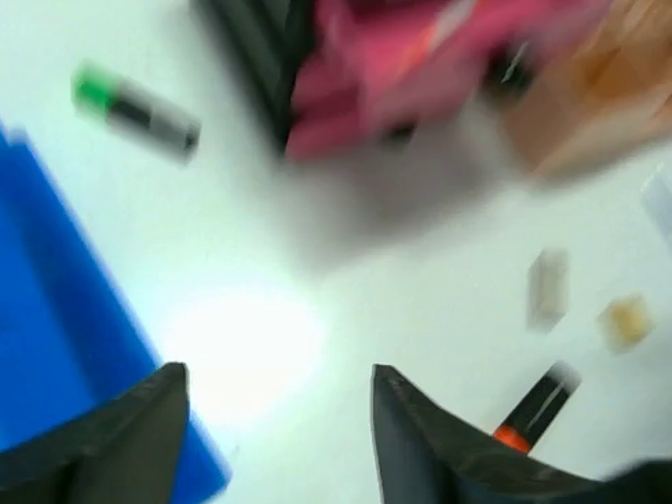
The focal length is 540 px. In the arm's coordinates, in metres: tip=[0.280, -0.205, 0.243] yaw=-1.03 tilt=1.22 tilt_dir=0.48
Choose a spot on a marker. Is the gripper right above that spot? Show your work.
Marker: at (101, 92)
Where the gripper would land: (237, 449)
Gap right in the image ≈ -0.120 m
Gap up in the image ≈ 0.274 m
Image right, in the arm's axes = (cos(yaw), sin(yaw)) = (cos(-1.03), sin(-1.03)) = (0.515, -0.857)
Image up, in the arm's axes = (-sin(yaw), cos(yaw)) = (0.857, 0.515)
Move = gap right × image right + gap up × image up = -0.120 × (0.515, -0.857) + 0.274 × (0.857, 0.515) = (0.173, 0.244) m
Target = tip + move = (0.280, -0.205) + (0.173, 0.244) = (0.453, 0.039) m
Length of the move = √(0.173² + 0.244²) = 0.299 m
Lined up (within 0.02 m)? 0.299 ≥ 0.02, so no
